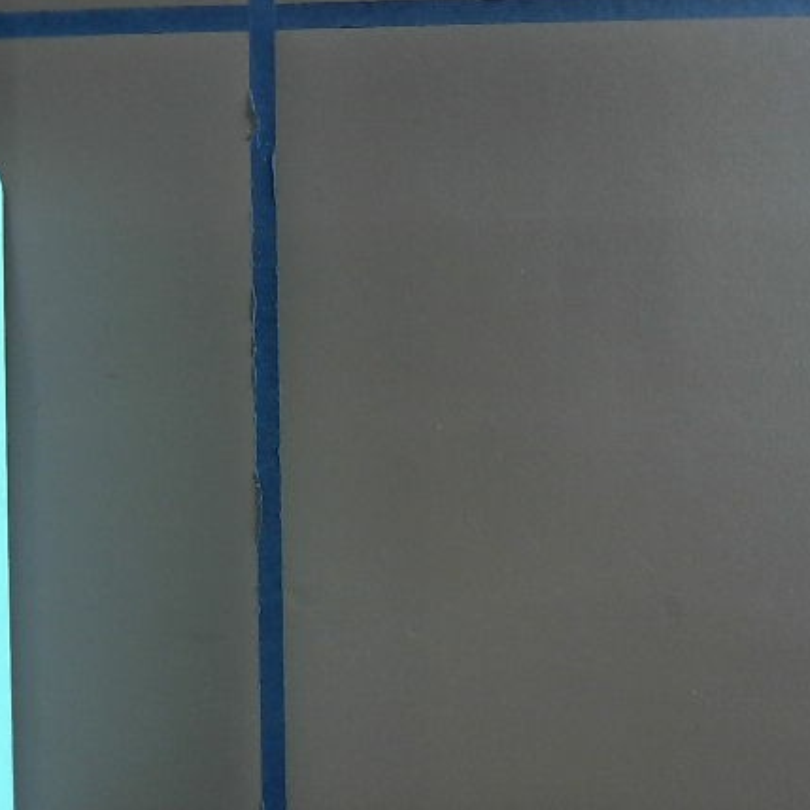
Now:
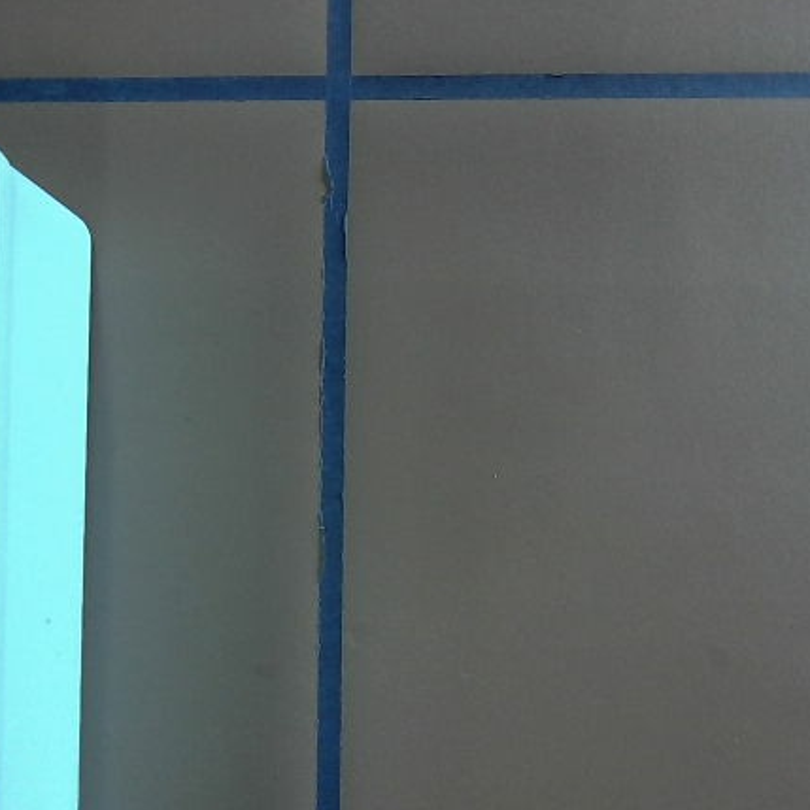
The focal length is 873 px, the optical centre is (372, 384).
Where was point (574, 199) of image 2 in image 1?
[516, 131]
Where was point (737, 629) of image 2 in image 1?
[693, 579]
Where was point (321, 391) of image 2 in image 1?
[254, 343]
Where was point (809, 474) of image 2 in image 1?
[765, 416]
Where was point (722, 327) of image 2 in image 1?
[673, 264]
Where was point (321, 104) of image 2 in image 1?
[245, 35]
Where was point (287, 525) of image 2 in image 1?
[222, 485]
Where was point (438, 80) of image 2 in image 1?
[368, 6]
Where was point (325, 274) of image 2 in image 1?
[254, 218]
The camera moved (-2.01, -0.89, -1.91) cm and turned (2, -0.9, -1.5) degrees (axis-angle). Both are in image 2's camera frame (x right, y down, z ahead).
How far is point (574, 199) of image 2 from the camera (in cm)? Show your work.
Same point in image 1: (516, 131)
Lens distortion: small
With the camera's turn undone = (516, 131) rotated by (-2, 0.9, 1.5) degrees = (535, 167)
Shift in x = 535 - 574 = -39 px
Pixels from centre = 535 - 372 = 163 px
Depth = (focal length · move right - pixels from centre · move ahead) / shift = (873 · (-2.01) - 163 · (-1.91)) / (-39) = (-1754.73 - (-311.33)) / (-39) = -1443.4 / (-39) = 37.0 cm
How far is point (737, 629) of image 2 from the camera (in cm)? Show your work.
Same point in image 1: (693, 579)
Lens distortion: small
With the camera's turn undone = (693, 579) rotated by (-2, 0.9, 1.5) degrees = (706, 621)
Shift in x = 706 - 737 = -31 px
Pixels from centre = 706 - 372 = 334 px
Depth = (focal length · move right - pixels from centre · move ahead) / shift = (873 · (-2.01) - 334 · (-1.91)) / (-31) = (-1754.73 - (-637.94)) / (-31) = -1116.79 / (-31) = 36.0 cm
